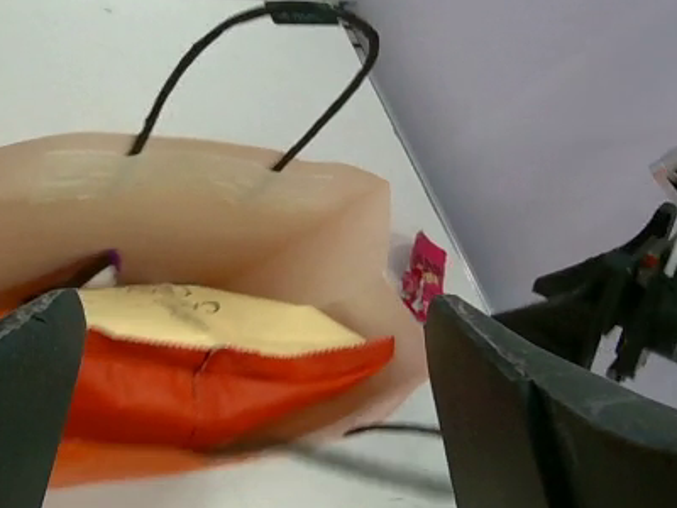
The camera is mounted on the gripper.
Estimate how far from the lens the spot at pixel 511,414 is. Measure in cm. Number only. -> 9.9
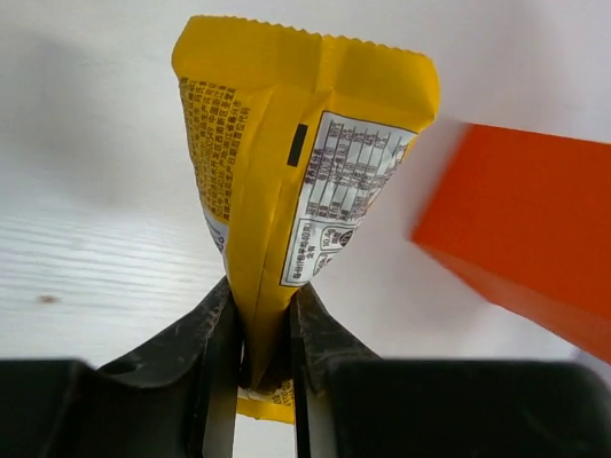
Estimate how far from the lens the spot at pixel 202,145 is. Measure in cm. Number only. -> 10.8
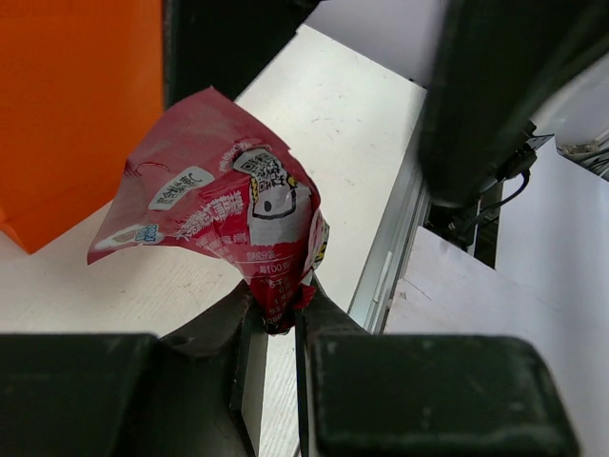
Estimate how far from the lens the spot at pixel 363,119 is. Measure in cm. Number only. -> 58.1
